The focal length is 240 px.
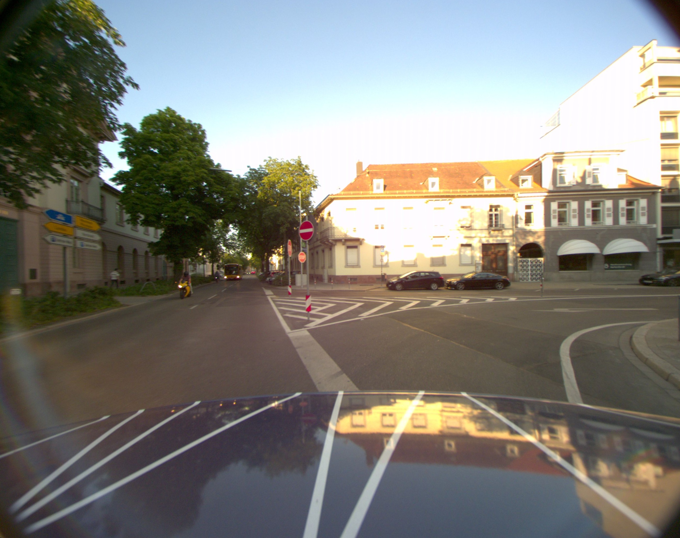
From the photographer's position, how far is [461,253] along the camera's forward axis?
73.8ft

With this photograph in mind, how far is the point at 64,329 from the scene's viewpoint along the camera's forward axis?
7752 millimetres

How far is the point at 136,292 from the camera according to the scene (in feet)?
55.1

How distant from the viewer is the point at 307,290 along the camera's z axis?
19829 mm

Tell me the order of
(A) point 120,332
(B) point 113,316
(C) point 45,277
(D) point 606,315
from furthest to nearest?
(C) point 45,277 > (B) point 113,316 > (D) point 606,315 > (A) point 120,332

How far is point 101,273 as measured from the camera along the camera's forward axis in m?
20.1

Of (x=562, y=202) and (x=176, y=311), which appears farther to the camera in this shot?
(x=562, y=202)

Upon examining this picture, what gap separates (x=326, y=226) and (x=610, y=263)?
27.2m

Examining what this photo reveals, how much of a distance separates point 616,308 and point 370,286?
1462 centimetres

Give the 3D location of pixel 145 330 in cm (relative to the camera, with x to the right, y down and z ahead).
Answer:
(-577, 173, 706)

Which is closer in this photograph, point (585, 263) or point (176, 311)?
point (176, 311)

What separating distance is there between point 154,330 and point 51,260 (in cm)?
1553

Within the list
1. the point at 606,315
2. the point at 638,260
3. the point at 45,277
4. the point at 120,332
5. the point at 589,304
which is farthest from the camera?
the point at 638,260

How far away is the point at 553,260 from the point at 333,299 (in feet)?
72.4

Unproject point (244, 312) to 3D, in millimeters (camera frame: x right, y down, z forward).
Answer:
(-3952, 1655, 9743)

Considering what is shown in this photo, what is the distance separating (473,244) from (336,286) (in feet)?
44.1

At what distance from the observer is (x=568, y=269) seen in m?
23.5

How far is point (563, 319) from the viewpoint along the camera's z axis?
26.3 feet

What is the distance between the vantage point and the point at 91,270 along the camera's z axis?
1888 centimetres

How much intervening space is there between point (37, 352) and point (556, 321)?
14077 millimetres

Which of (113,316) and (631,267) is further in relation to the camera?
(631,267)

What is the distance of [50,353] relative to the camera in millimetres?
5292

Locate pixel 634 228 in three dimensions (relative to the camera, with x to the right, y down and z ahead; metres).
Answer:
(26.81, -3.95, 21.84)
